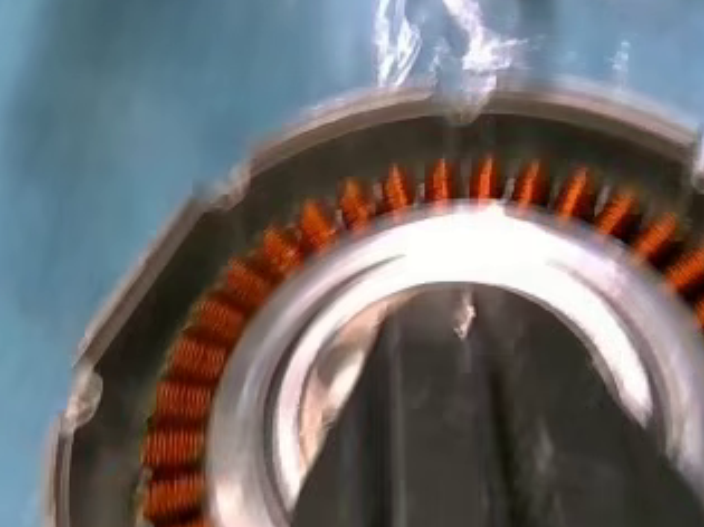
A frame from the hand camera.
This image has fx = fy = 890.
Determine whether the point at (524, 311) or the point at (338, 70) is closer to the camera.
point at (524, 311)
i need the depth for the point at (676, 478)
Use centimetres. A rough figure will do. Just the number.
7
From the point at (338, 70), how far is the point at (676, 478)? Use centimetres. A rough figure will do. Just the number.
11
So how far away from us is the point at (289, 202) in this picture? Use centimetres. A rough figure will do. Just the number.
12
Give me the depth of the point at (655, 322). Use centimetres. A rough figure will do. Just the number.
10
